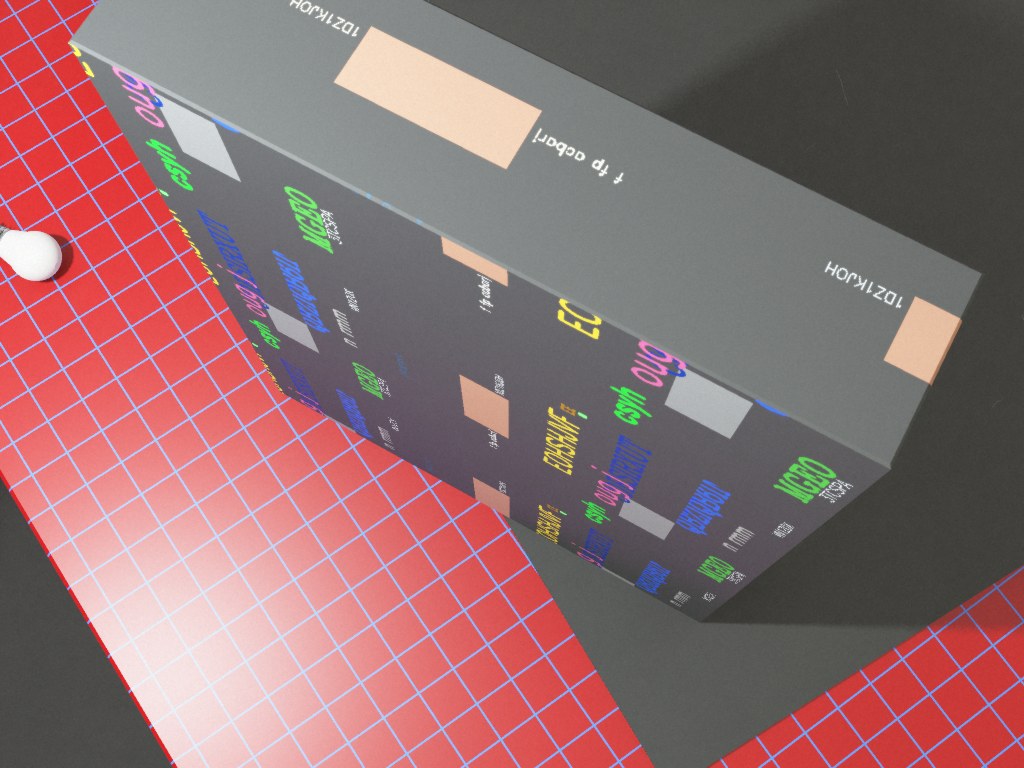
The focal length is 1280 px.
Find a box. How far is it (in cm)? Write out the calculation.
Location: (532, 278)
Opposite edges: (90, 79), (888, 470)
Size in pixels = √((888 - 90)² + (470 - 79)²) = 889 px
Physical size ≈ 21.6 cm
Distance from the camera = focal length · physical size / size in pixels = 1280 · 21.6 / 889 = 31.1 cm
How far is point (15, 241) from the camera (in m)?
0.59
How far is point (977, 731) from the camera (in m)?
0.55
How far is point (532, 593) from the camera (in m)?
0.56
